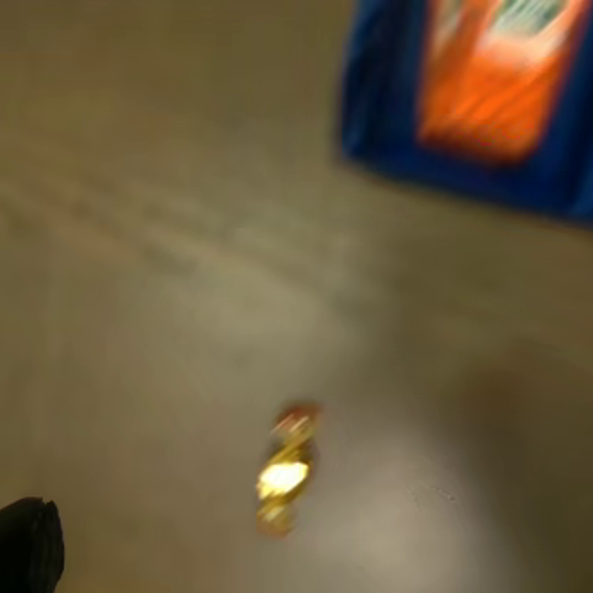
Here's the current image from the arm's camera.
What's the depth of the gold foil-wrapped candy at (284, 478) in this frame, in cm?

27 cm.

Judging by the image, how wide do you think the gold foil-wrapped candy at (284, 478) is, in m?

0.02 m.

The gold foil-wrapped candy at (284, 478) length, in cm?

6 cm.

